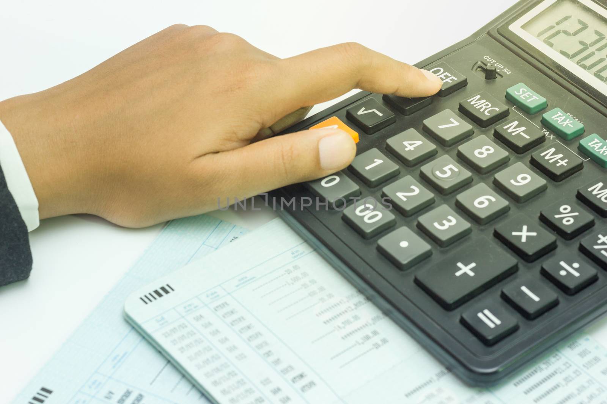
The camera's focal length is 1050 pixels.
Tell me the distance from the camera to the orange key. Use mm. Leave out the unit.
386
How do point (364, 76) and point (384, 328) compare, which is closer to the camera?
point (384, 328)
How distant is the orange key near (338, 125) from the percent button near (567, 219), in mm? Leave out the unit.
90
So how far away from us is the percent button near (567, 219) in this picture, in mm? Leave out the unit.
348
At what distance from the camera does point (333, 212) appear, in mm? Leave out the unit.
362
